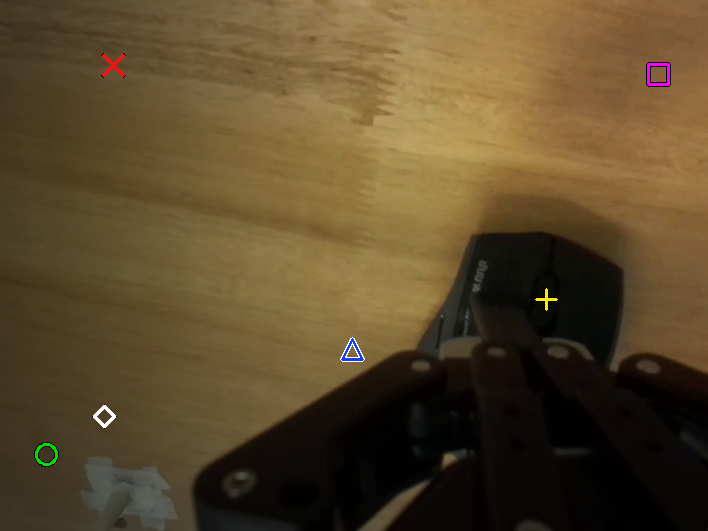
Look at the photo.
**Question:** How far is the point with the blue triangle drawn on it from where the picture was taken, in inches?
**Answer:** 8.8 inches.

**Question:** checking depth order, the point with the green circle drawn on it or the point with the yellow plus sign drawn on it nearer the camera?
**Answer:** That's the point with the yellow plus sign drawn on it.

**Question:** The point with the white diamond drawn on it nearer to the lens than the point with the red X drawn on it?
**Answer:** No

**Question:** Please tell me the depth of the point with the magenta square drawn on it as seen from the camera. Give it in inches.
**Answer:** Depth: 6.4 inches.

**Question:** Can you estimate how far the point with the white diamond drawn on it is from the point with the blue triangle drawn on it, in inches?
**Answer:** 4.9 inches

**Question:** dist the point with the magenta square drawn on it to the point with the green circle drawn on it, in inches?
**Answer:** The distance is about 12.2 inches.

